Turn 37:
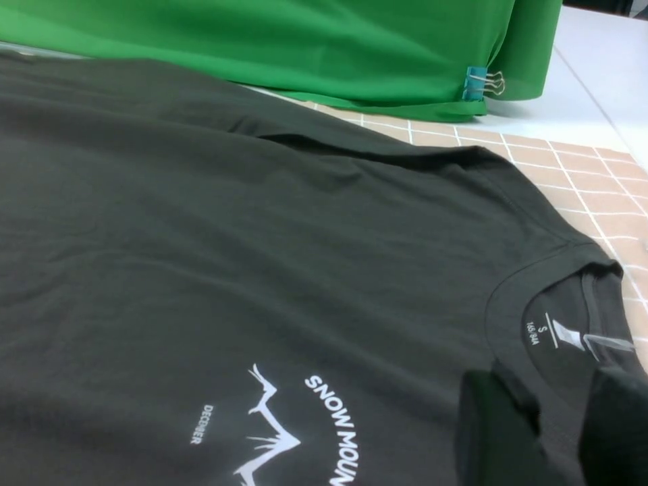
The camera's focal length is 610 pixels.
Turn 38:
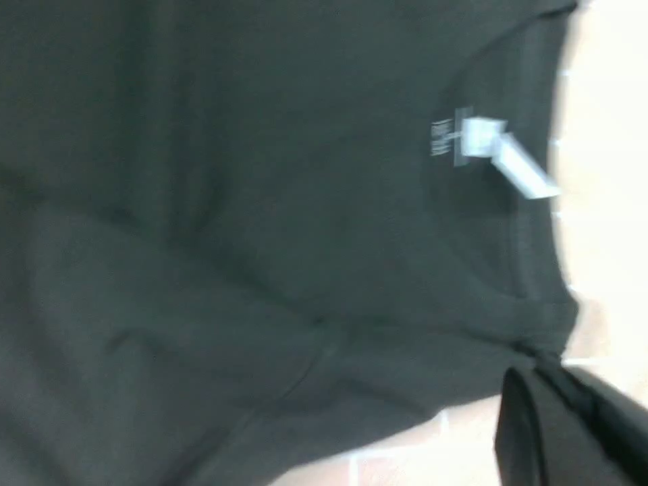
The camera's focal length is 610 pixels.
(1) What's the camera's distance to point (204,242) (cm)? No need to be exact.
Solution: 29 cm
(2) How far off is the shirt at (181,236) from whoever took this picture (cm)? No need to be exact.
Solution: 29 cm
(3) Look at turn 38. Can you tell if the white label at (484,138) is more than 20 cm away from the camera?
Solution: yes
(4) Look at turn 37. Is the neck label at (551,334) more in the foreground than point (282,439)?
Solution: no
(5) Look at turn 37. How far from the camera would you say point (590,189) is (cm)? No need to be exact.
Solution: 57 cm
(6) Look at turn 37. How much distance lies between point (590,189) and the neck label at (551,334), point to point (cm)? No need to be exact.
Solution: 26 cm
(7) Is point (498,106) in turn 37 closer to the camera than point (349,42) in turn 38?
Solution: no
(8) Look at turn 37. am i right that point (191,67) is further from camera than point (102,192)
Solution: yes
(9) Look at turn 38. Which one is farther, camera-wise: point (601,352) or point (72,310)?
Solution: point (601,352)
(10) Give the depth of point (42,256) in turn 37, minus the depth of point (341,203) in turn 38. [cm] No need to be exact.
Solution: 6 cm
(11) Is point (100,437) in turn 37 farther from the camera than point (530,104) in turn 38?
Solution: no
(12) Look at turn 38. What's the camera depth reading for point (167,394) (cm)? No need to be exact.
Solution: 28 cm
